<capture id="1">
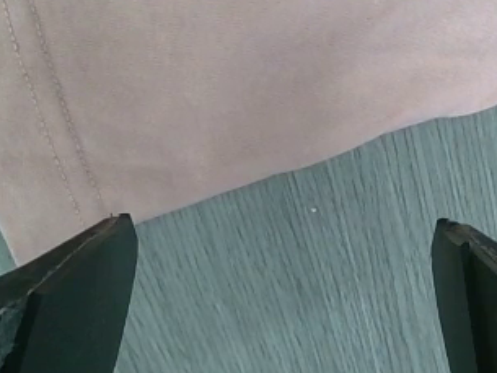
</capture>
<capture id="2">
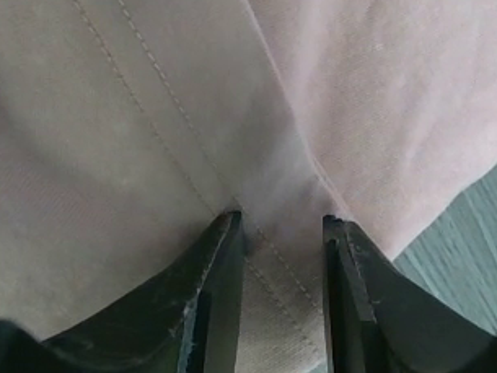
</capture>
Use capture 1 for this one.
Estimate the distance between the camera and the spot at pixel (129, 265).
150 mm
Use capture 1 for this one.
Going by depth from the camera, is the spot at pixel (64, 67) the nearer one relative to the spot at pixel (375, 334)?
yes
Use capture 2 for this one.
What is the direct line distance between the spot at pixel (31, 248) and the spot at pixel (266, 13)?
67 mm
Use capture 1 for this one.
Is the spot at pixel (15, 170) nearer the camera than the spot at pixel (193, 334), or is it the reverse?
the spot at pixel (15, 170)
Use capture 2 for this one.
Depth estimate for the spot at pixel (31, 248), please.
130 mm
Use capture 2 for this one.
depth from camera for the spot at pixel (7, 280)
131 mm
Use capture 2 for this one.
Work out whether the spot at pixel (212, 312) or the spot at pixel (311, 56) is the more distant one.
the spot at pixel (311, 56)
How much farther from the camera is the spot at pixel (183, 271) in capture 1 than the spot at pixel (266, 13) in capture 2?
76 mm
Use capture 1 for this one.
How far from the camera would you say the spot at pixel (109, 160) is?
187 mm
